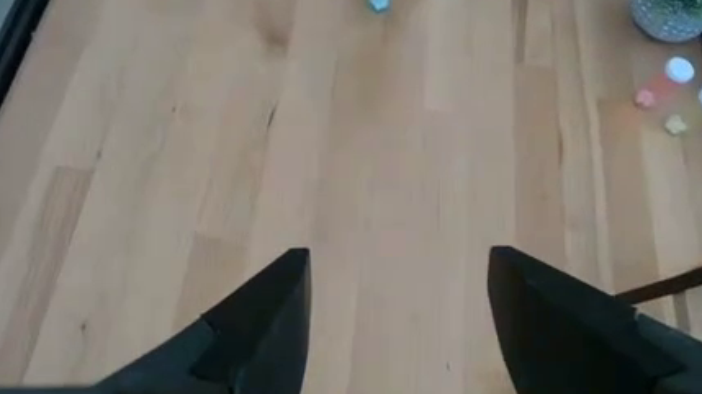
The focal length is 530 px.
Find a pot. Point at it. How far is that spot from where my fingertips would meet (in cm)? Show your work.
Where the fingertips would meet: at (404, 275), depth ~ 10.9 cm
Pot: at (668, 20), depth ~ 56.7 cm
Ahead = object depth - fingertip depth = 56.7 - 10.9 = 45.8 cm
Right of the fingertips ~ 33.0 cm
Down from the fingertips ~ -19.6 cm
Distance = sqrt(ahead**2 + right**2 + down**2) = sqrt(45.8**2 + 33.0**2 + (-19.6)**2) = 59.8 cm
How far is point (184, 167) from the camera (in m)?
0.464
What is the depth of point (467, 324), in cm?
44.7
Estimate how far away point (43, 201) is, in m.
0.433
